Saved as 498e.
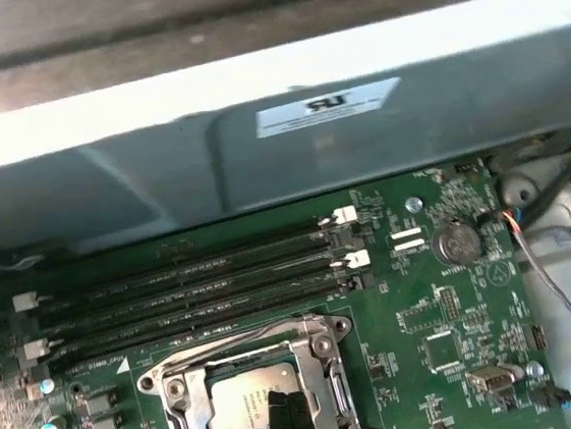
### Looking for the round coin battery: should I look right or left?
right

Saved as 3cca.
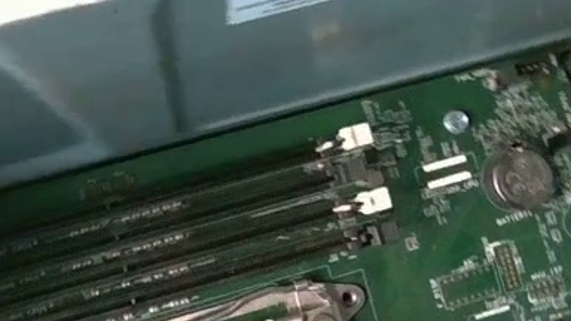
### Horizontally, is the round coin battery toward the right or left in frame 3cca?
right

